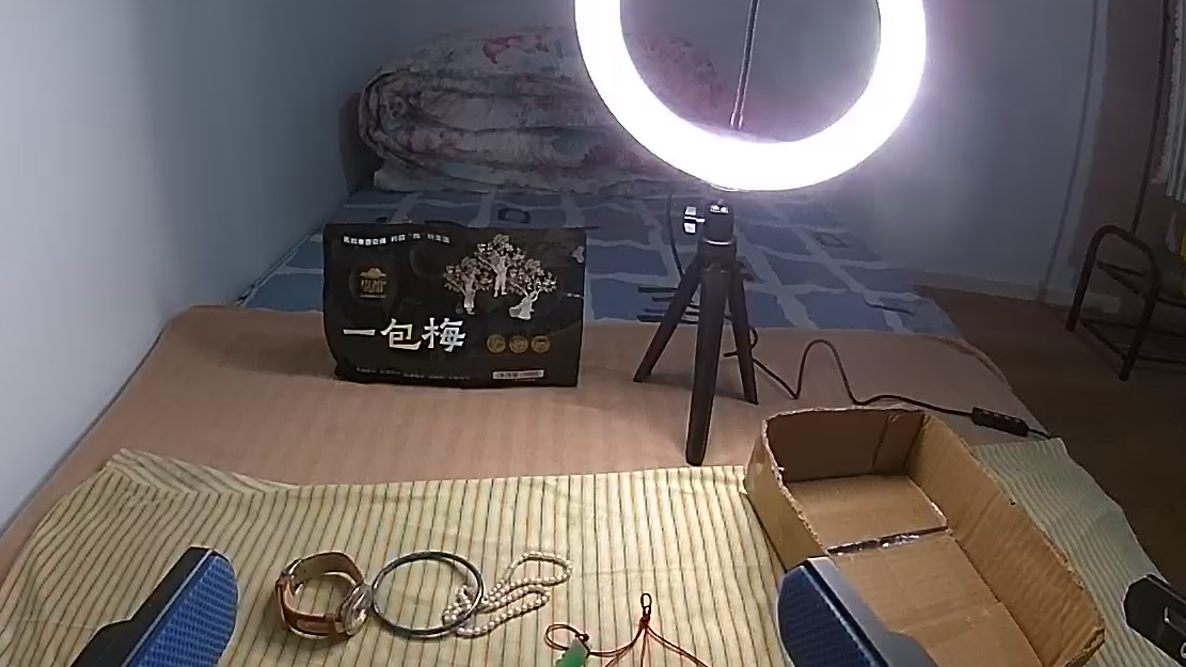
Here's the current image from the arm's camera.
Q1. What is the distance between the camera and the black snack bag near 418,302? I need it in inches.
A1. 23.1 in.

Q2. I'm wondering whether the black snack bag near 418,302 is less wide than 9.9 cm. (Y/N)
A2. N.

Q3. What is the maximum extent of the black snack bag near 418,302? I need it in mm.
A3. 234 mm.

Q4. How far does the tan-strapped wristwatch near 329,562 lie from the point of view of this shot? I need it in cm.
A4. 39.8 cm.

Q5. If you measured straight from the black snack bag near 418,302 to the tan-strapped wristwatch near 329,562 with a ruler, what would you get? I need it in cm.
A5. 26.6 cm.

